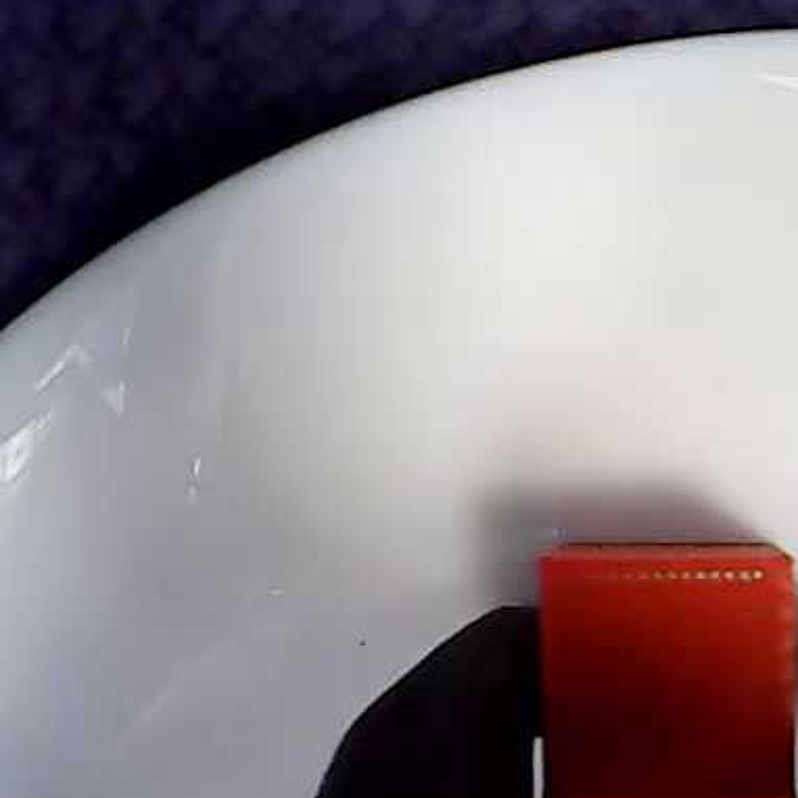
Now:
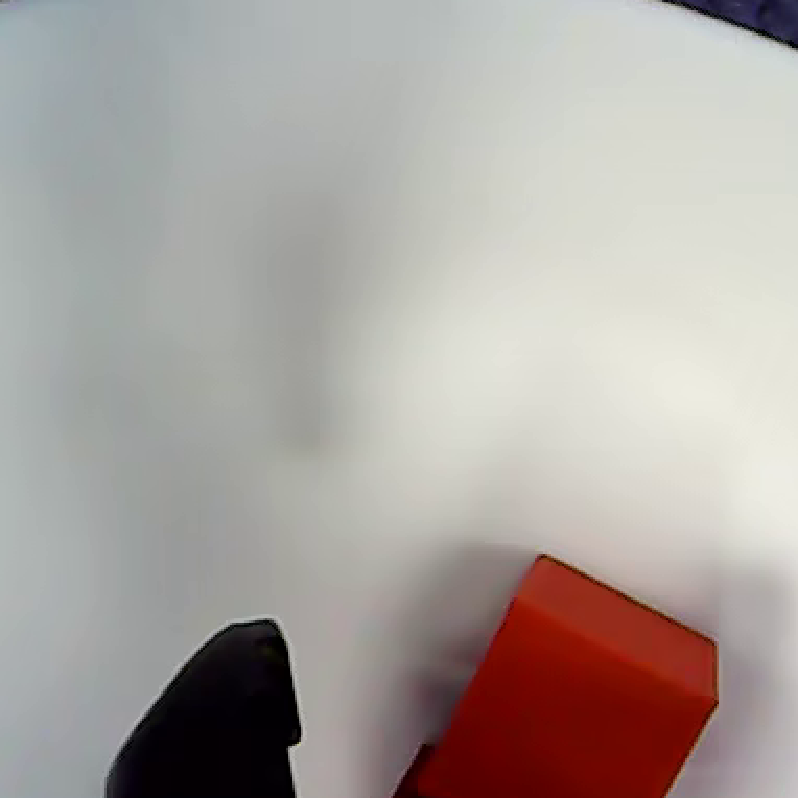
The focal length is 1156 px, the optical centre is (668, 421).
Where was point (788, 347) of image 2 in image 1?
out of view
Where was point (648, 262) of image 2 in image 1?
out of view
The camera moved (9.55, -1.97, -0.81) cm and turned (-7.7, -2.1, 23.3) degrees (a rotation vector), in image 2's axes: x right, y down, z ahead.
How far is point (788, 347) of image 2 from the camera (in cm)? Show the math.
Match in image 1: out of view, so can't triangulate
Depth ≈ 11.6 cm
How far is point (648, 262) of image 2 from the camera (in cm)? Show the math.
Match in image 1: out of view, so can't triangulate
Depth ≈ 11.4 cm
